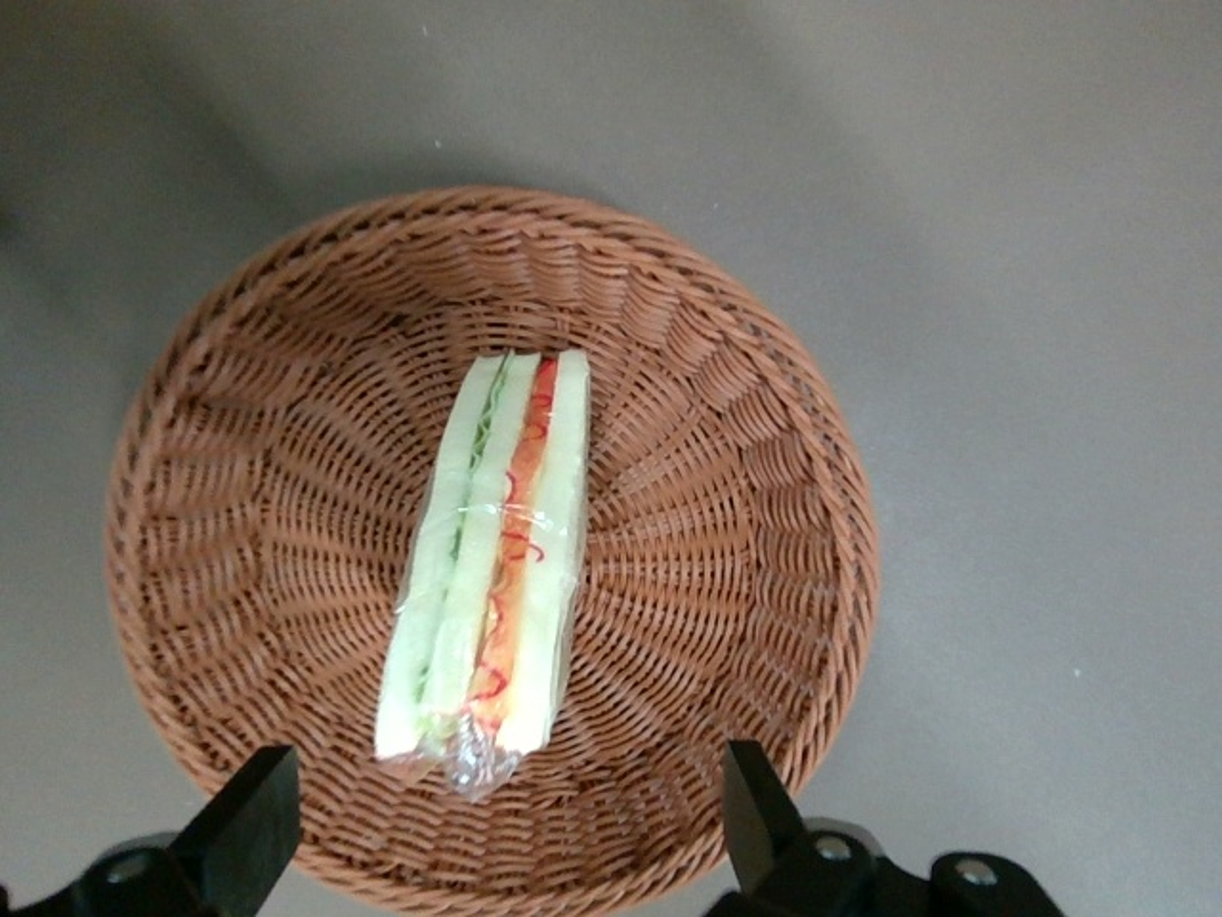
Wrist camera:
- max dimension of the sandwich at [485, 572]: 6 inches.
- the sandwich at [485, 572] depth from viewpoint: 9 inches.
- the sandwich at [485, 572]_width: 2 inches.
